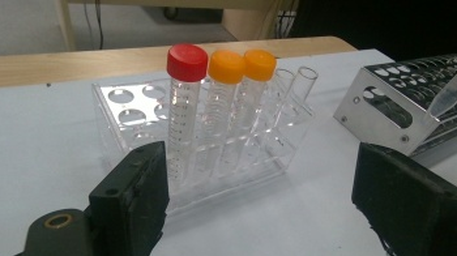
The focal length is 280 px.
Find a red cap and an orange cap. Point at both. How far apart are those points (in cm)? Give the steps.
Red cap: at (187, 55), depth ≈ 14.3 cm
Orange cap: at (225, 69), depth ≈ 15.7 cm
Difference in the image plane ≈ 1.9 cm
Depth difference = 15.7 − 14.3 = 1.4 cm
Distance = √(difference in the image plane² + depth difference²) = √(1.9² + 1.4²) = 2.4 cm
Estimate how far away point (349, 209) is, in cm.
26.6
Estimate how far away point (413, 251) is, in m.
0.074
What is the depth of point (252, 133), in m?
0.207
